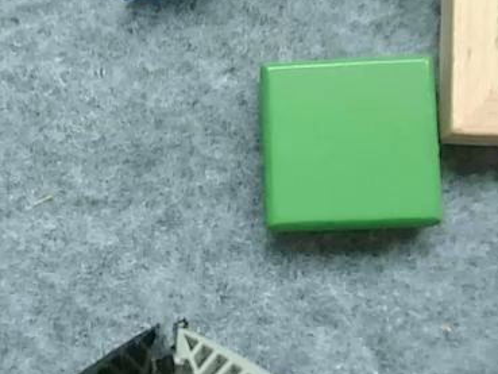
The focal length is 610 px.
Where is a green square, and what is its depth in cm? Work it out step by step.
Location: (350, 137)
Opposite edges: (265, 148), (437, 140)
Apparent size = √((437 − 265)² + (148 − 140)²) = 172 px
True size ≈ 3.4 cm
Distance = focal length × true size ÷ apparent size = 610 × 3.4 ÷ 172 = 12.1 cm
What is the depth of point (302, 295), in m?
0.133
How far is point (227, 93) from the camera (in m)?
0.137
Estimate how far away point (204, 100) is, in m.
0.137
